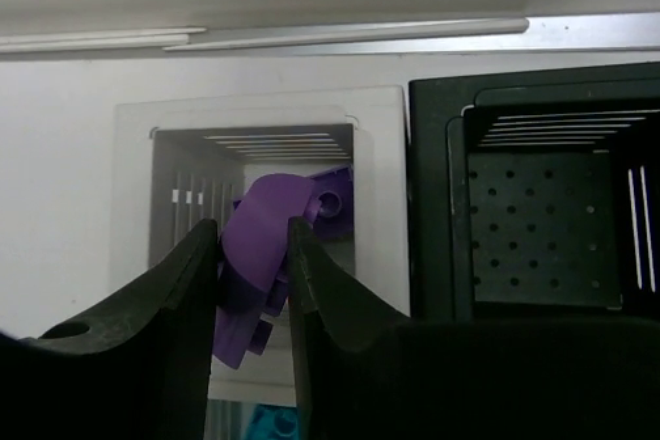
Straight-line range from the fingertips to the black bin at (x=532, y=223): 0.17 meters.
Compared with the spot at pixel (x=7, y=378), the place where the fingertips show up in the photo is higher.
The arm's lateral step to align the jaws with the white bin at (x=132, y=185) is 0.05 meters to the left.
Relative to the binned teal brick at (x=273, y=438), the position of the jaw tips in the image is higher.
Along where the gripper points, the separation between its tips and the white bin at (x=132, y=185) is 0.04 meters.
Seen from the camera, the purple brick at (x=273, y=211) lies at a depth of 0.16 meters.
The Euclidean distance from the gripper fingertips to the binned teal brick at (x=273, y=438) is 0.16 meters.
